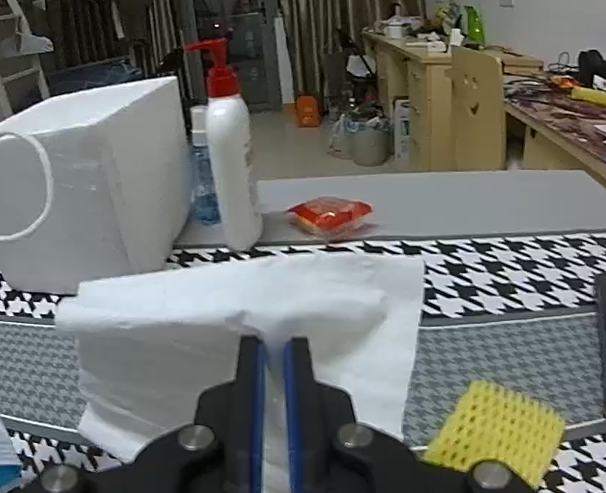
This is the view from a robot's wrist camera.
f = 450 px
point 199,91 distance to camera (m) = 3.83
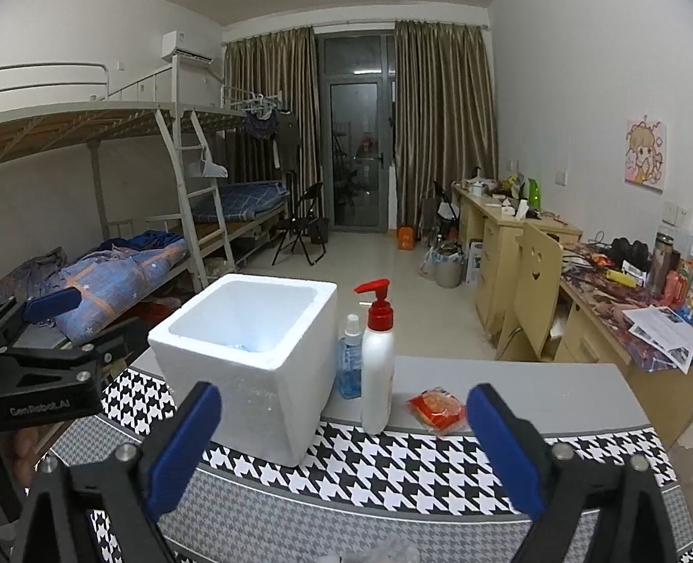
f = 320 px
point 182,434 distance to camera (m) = 0.08
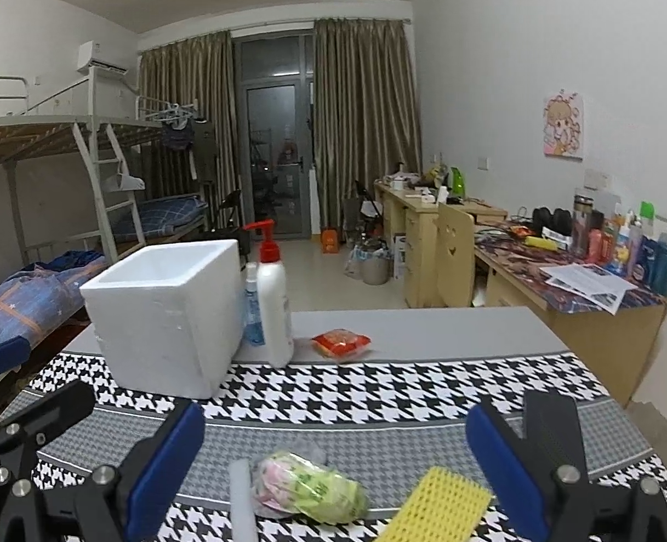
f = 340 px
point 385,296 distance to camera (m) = 2.50
